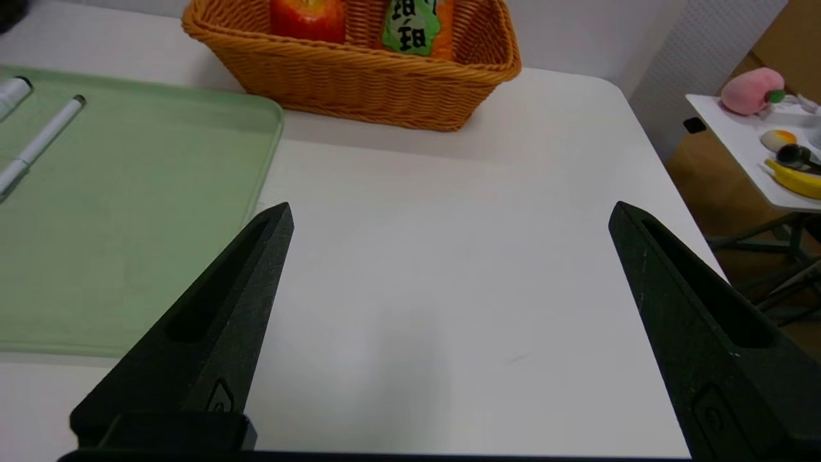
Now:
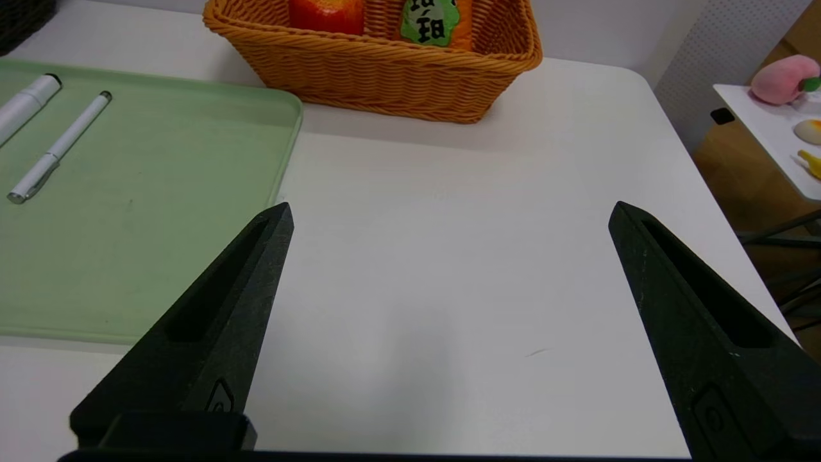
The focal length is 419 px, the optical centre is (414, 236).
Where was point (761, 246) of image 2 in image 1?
[730, 251]
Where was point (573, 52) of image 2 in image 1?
[551, 63]
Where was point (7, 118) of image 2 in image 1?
out of view
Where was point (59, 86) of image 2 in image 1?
[29, 89]
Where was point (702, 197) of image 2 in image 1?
[675, 205]
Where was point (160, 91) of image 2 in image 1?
[137, 96]
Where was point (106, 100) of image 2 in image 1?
[80, 104]
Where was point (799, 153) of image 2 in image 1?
[766, 161]
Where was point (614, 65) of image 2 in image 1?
[590, 76]
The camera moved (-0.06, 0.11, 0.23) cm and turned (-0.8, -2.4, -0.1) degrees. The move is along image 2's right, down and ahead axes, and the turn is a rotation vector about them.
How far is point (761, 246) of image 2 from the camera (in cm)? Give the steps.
In image 1: (730, 251)
Lens distortion: small
Without the rotation = (730, 251) rotated by (0.8, 2.4, 0.1) degrees = (758, 246)
Disparity in x = 758 - 761 = -3 px, too small to triangulate
Depth by eye ~ 149.9 cm
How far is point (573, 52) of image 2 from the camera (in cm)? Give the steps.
In image 1: (551, 63)
Lens distortion: small
Without the rotation = (551, 63) rotated by (0.8, 2.4, 0.1) degrees = (572, 54)
Disparity in y = 54 - 52 = 2 px, too small to triangulate
Depth by eye ~ 53.9 cm
